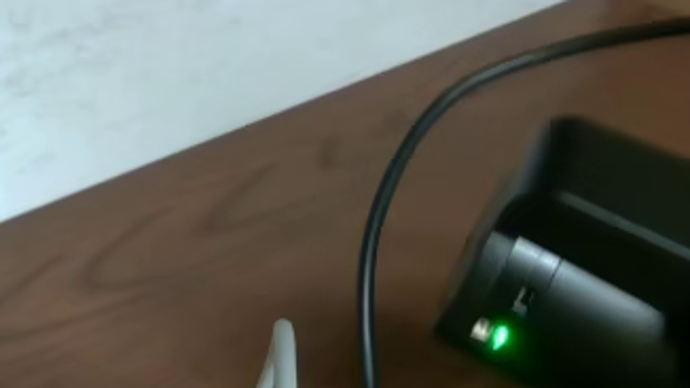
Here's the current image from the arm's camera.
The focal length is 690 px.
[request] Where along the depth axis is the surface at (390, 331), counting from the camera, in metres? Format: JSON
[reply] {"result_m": 0.49}
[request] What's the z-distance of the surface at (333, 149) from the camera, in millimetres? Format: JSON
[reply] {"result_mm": 649}
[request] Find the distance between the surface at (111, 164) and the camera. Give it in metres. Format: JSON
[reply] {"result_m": 0.59}
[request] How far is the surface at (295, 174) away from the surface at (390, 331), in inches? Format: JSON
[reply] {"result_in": 7}
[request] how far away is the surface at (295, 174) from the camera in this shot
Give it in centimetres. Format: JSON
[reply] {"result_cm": 62}
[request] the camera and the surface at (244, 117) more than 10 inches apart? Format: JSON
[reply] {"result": true}
